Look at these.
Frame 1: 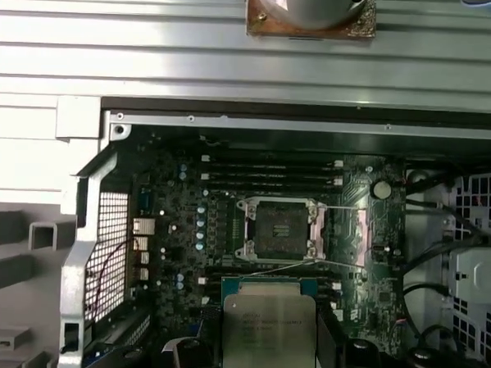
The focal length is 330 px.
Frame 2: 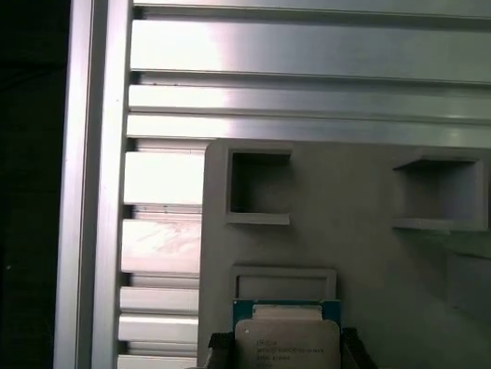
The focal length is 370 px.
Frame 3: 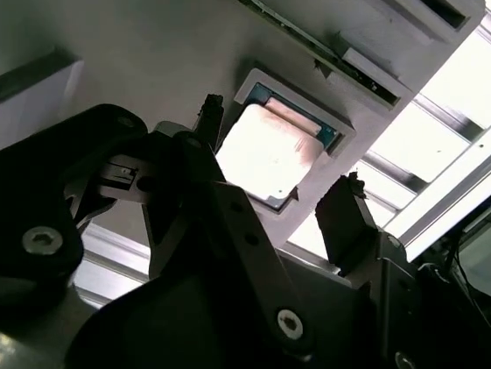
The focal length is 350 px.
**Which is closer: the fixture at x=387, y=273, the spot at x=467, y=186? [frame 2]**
the spot at x=467, y=186

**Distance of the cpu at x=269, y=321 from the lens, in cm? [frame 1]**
~14.7 cm

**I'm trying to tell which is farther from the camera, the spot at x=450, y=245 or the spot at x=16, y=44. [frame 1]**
the spot at x=16, y=44

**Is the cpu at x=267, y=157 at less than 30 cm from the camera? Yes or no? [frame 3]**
yes

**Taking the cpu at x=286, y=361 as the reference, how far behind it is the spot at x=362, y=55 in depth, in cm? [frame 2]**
~7.8 cm

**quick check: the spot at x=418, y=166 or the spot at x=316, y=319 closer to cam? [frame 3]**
the spot at x=316, y=319

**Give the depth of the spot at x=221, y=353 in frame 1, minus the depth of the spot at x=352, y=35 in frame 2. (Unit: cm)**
-7.8 cm

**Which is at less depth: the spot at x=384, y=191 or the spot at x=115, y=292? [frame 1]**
the spot at x=115, y=292

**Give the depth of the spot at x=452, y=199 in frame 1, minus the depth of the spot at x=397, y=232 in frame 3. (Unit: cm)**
16.2 cm

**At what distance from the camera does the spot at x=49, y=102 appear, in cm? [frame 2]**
~111.7 cm

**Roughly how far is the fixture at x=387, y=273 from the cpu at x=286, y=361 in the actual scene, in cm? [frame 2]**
~9.1 cm

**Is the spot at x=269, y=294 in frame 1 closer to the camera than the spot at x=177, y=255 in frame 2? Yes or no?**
yes

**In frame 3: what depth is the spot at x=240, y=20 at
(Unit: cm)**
~14.8 cm

